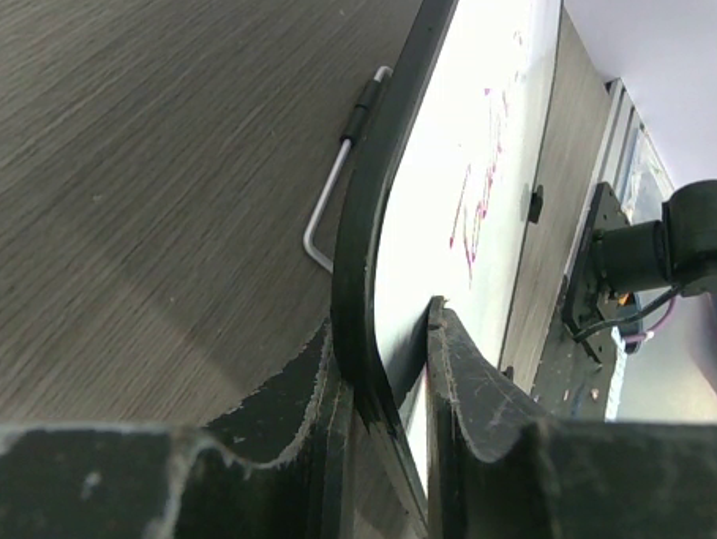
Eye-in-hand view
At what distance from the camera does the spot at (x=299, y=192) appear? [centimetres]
Approx. 32.6cm

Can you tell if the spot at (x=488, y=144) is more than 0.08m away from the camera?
Yes

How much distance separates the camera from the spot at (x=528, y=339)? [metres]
Approx. 0.470m

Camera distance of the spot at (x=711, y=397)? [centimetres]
Approx. 77.0cm

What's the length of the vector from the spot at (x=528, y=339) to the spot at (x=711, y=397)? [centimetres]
Approx. 45.5cm

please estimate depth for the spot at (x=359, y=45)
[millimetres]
Approx. 385mm

